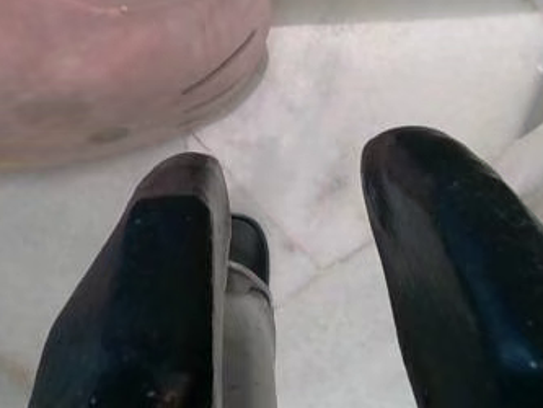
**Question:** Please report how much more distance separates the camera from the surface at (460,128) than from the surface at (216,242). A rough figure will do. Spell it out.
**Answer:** Twenty-two inches

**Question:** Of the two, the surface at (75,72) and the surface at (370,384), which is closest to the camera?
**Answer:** The surface at (75,72)

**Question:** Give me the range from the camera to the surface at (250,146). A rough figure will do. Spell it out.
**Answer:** Twenty-five inches

